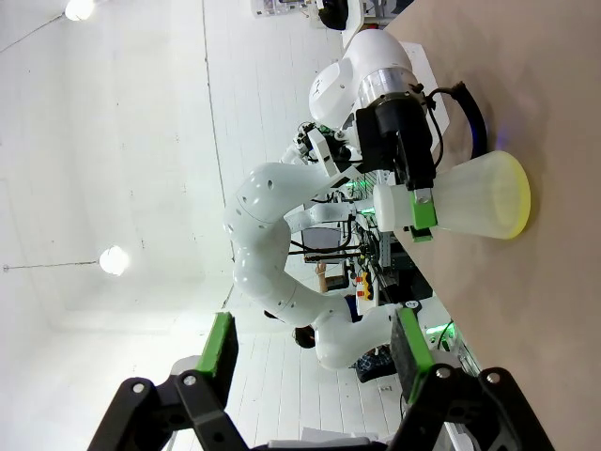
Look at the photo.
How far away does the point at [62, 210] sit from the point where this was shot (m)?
3.673 m
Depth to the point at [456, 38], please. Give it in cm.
42.0 cm
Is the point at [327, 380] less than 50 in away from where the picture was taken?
no
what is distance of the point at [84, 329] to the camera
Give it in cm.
347.5 cm
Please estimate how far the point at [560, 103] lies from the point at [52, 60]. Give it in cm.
499.8 cm
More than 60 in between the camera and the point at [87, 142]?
yes
